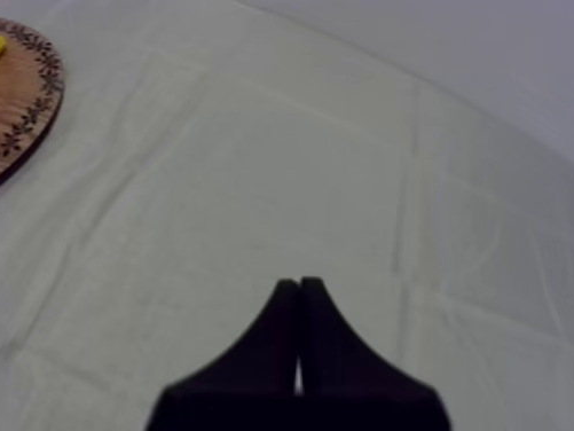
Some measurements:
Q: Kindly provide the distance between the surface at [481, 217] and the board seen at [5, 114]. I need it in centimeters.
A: The distance is about 49.2 centimeters.
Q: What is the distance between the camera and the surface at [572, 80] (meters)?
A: Estimated at 0.514 meters.
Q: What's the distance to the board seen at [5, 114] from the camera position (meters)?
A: Estimated at 0.366 meters.
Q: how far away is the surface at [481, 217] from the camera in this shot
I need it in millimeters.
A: Somewhere near 427 millimeters.
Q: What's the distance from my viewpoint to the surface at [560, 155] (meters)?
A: Maybe 0.581 meters.
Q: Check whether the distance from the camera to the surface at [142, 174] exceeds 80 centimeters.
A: No
